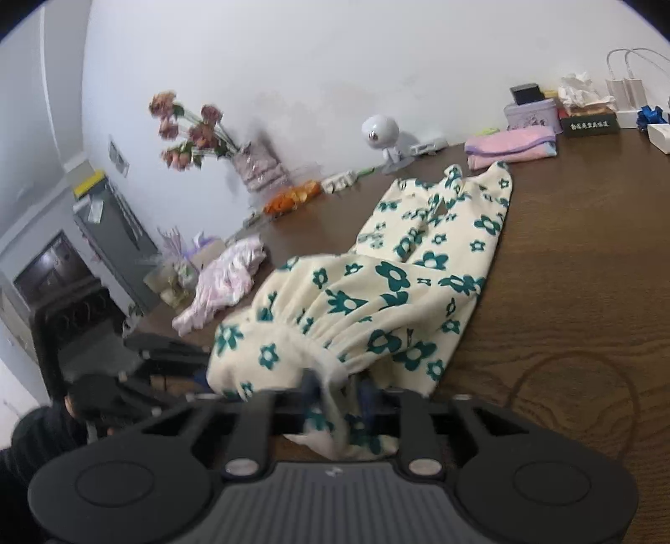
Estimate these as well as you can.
### Which one is farther, camera-wise: the spot at pixel (292, 238) or the spot at pixel (580, 338)?
the spot at pixel (292, 238)

### What's the range from the camera to the spot at pixel (573, 357)?
136 millimeters

### Distance from camera to the spot at pixel (228, 261) minus distance to the spot at pixel (242, 366): what is it?
419 millimeters

